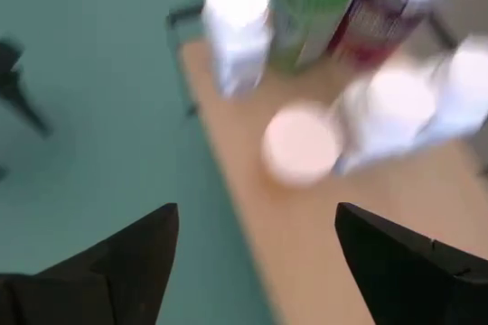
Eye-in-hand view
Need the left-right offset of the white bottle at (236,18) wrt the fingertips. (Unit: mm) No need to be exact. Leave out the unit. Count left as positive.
6
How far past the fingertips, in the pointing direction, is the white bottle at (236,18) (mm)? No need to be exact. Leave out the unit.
97
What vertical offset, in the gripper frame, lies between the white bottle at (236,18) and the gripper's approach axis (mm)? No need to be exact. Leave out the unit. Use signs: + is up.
76
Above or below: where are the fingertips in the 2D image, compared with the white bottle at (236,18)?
below
